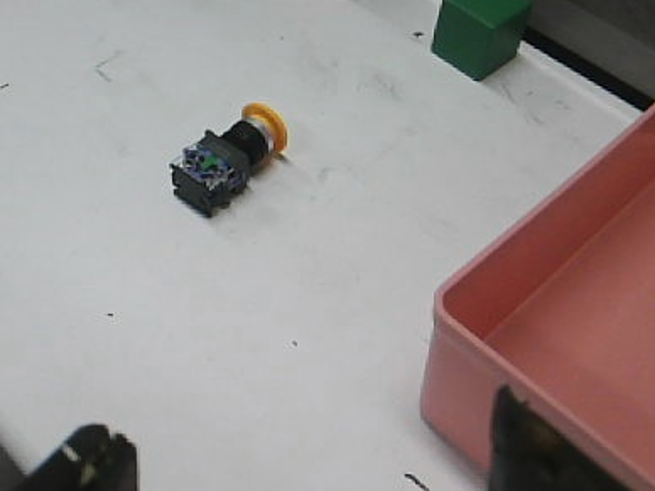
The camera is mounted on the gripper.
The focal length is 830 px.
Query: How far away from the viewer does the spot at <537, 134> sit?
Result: I'd say 23.6 in.
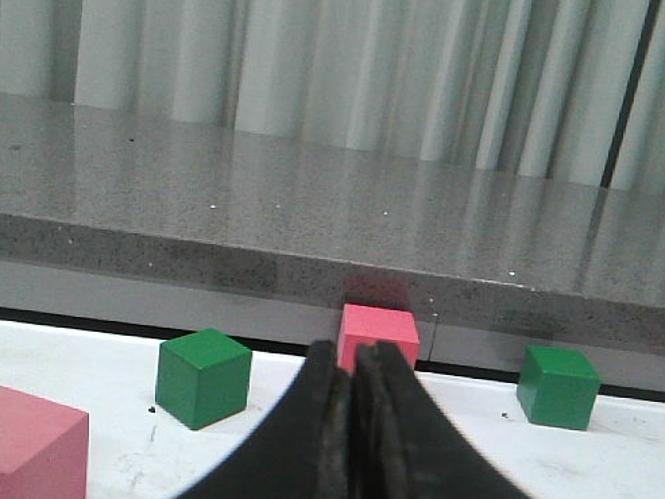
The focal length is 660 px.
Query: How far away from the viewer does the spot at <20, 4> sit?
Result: I'd say 43.9 in.
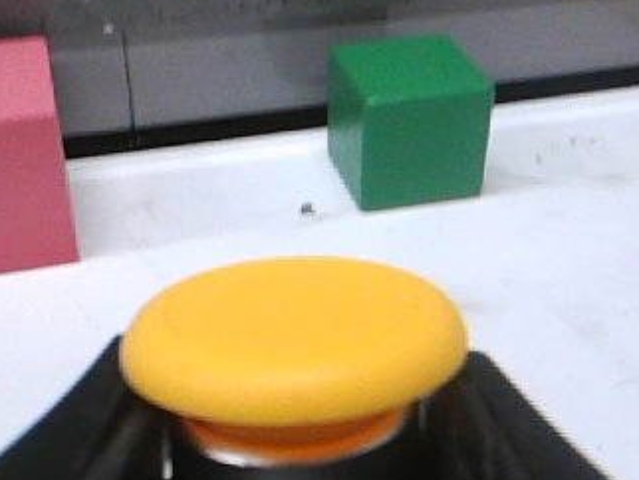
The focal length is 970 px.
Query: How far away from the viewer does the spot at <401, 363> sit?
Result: I'd say 4.1 in.
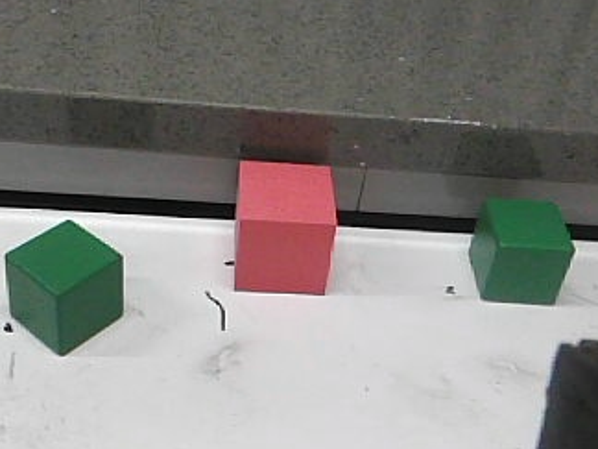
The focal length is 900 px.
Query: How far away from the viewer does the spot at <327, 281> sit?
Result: I'd say 22.6 in.
